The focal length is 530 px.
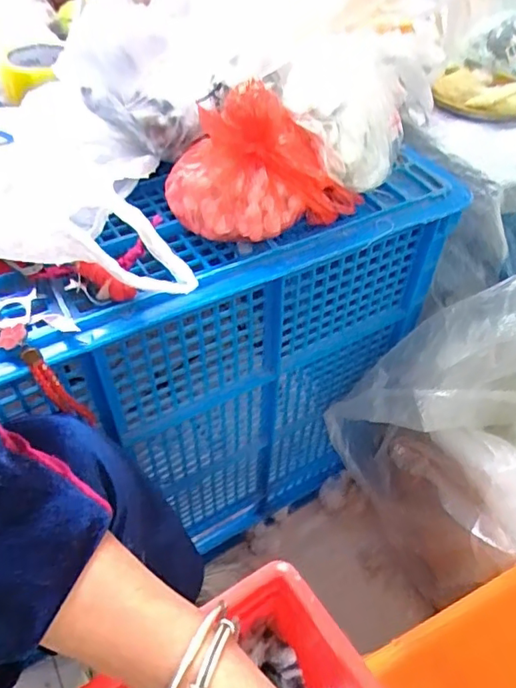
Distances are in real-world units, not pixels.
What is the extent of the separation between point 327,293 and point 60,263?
0.839 feet

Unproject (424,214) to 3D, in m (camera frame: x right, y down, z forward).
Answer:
(0.165, -0.129, 0.522)

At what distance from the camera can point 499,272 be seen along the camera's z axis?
1.974 ft

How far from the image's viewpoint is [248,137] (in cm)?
43.3

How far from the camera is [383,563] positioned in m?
0.771

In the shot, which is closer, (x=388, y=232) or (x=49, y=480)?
(x=49, y=480)

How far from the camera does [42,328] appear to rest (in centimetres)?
41.1

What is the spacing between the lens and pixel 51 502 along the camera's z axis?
0.288 metres

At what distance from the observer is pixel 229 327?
0.489 metres

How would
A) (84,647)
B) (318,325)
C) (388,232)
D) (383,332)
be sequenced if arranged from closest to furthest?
(84,647) → (388,232) → (318,325) → (383,332)

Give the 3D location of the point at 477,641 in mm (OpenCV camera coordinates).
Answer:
(142, 193, 341)

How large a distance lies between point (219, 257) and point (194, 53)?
0.617 ft

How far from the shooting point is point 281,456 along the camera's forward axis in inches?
29.07

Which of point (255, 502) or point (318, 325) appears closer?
point (318, 325)

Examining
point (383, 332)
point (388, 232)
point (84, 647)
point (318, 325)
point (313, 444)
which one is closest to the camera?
point (84, 647)

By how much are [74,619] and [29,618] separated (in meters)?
0.025

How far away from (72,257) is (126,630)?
27.3 centimetres

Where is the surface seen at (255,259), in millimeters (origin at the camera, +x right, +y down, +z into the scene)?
(-2, -74, 463)

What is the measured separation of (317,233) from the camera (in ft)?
1.588

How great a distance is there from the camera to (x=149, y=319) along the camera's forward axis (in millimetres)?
419

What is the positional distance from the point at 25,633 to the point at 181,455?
314mm

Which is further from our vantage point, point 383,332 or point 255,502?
point 255,502

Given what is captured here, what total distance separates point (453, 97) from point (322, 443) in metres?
0.482
